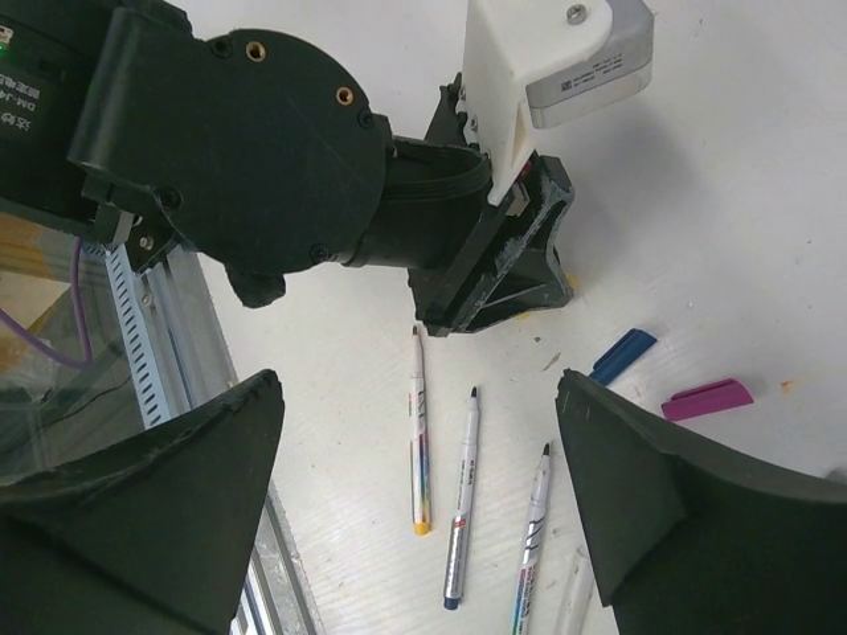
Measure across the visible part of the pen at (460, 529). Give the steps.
Real size ≈ 13.4 cm
Edges: (451, 609), (477, 390)
Size in the image = √((477 - 451)² + (609 - 390)²) = 221 px
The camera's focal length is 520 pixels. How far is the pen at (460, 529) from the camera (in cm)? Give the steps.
Distance from the camera = focal length · real size / size in the image = 520 · 13.4 / 221 = 31.5 cm
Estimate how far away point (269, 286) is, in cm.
17.2
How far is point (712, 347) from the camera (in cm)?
27.2
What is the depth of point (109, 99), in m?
0.106
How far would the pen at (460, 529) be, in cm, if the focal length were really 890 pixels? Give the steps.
Distance from the camera = focal length · real size / size in the image = 890 · 13.4 / 221 = 54.0 cm
